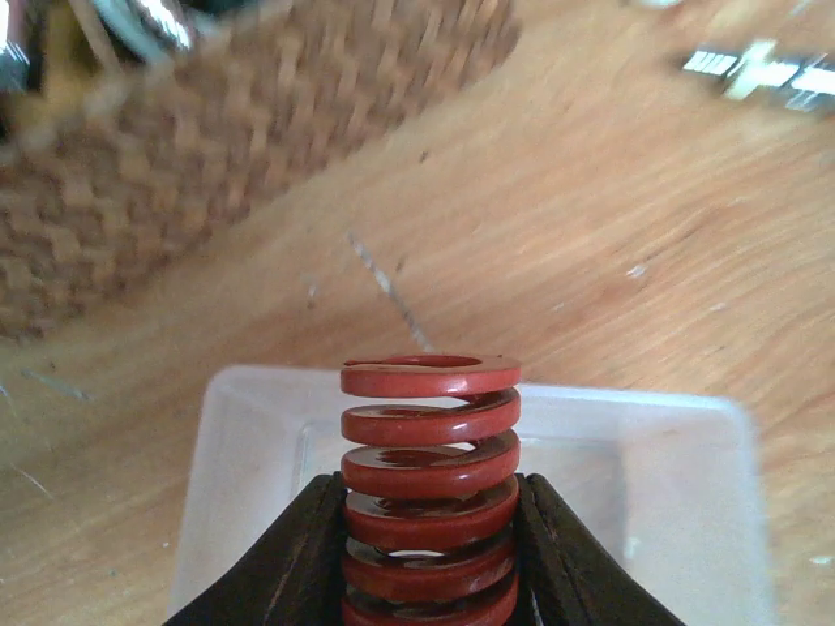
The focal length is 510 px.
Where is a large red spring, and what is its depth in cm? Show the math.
Pixel: (431, 505)
Endpoints: (351, 490), (517, 490)
Apparent size = 517 - 351 = 166 px
Actual size ~ 2.6 cm
Distance from the camera = focal length * actual size / apparent size = 510 * 2.6 / 166 = 8.0 cm
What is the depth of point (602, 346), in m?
0.21
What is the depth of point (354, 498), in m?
0.08
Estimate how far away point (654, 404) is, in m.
0.13
